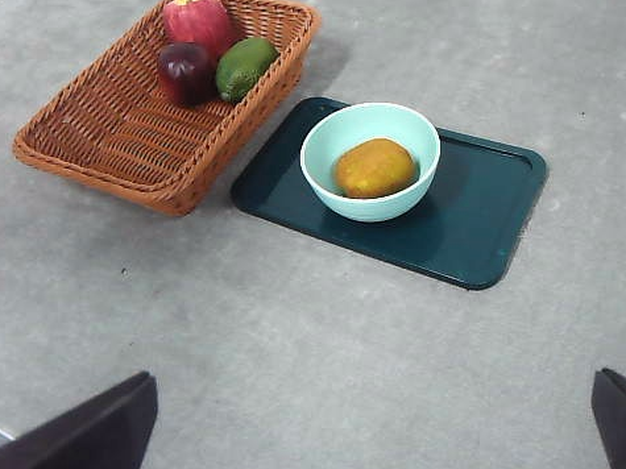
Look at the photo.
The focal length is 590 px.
> After rotating the frame by 180°, which direction from the red apple, left or right, would you look to find the rounded golden-brown fruit?
Left.
> Suppose a robot must pull the red apple, not push it, so it lines up with the image centre. Which side of the red apple should the gripper hold, right or left?
Right.
> Is pulling the dark purple round fruit near (185, 70) to the left in the photo a way to move it away from the rounded golden-brown fruit?
Yes.
